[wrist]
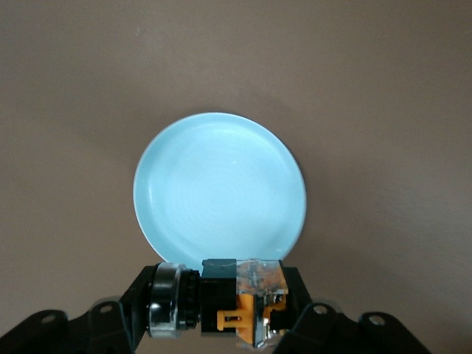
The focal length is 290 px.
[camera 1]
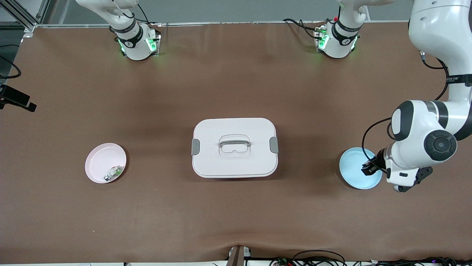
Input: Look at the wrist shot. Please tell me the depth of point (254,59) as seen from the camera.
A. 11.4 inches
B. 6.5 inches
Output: A
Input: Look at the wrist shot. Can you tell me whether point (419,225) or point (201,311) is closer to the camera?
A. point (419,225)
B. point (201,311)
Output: B
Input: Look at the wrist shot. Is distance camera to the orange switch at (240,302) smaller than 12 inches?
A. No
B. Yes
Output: B
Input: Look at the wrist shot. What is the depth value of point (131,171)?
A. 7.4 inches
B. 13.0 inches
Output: B
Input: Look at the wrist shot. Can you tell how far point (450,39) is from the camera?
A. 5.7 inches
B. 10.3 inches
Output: B
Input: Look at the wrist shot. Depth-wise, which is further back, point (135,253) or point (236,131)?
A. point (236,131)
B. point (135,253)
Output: B
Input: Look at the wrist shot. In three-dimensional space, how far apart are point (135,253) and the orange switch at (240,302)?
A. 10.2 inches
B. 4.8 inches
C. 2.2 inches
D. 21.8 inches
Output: A
